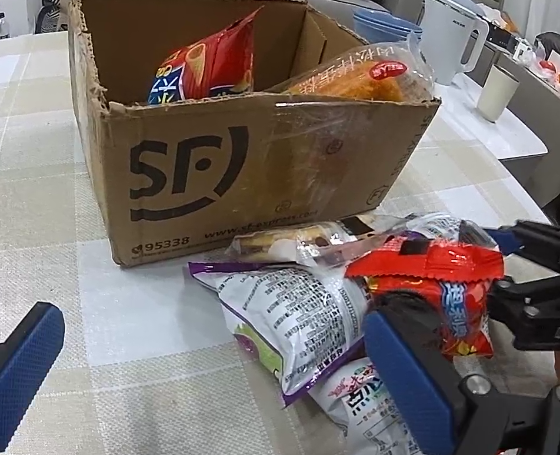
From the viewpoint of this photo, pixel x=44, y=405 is 143 mm away.
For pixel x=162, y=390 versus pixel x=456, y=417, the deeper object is pixel x=162, y=390.
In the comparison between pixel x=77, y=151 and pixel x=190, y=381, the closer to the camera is pixel x=190, y=381.
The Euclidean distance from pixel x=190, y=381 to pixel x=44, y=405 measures 81 mm.
